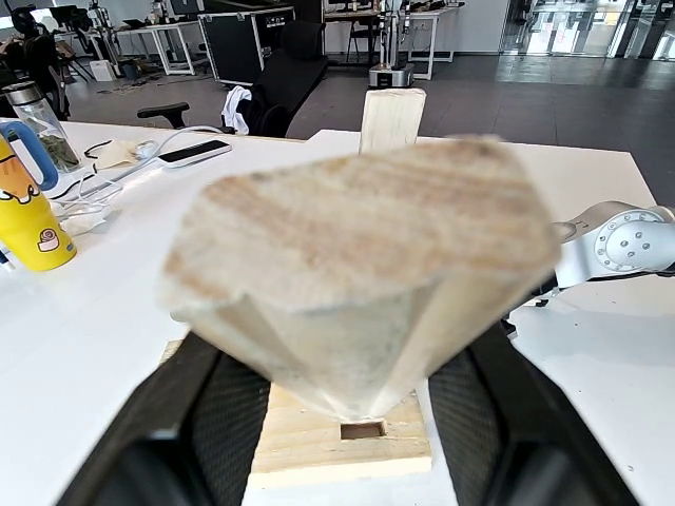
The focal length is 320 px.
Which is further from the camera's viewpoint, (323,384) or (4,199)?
(4,199)

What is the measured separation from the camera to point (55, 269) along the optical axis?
470 mm

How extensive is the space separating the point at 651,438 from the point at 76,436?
1.594ft

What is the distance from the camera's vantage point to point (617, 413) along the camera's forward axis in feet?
0.878

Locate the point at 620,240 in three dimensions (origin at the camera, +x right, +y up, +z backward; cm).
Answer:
(22.7, 2.9, -26.2)

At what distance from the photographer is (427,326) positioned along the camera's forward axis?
2.37 inches

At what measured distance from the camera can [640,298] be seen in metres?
0.355

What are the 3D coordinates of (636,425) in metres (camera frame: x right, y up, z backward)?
(0.240, -0.122, -0.259)

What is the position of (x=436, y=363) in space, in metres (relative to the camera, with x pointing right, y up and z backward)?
(0.021, -0.020, -0.072)

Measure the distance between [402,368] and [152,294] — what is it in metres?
0.430

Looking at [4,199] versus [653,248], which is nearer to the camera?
[653,248]

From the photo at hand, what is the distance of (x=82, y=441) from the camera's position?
0.918 feet

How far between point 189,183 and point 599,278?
68.5 centimetres

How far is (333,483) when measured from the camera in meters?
0.242

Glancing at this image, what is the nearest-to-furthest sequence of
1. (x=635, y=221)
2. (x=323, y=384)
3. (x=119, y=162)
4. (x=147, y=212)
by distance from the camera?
1. (x=323, y=384)
2. (x=635, y=221)
3. (x=147, y=212)
4. (x=119, y=162)

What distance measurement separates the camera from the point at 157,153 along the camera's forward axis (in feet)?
2.489

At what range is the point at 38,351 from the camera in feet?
1.178

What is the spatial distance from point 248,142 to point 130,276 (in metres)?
0.500

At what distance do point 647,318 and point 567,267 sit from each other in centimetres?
14.5

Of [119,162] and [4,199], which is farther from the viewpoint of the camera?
[119,162]

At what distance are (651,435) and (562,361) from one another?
0.082 meters

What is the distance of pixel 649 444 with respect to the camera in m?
0.248

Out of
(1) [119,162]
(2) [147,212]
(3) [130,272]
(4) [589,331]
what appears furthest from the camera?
(1) [119,162]
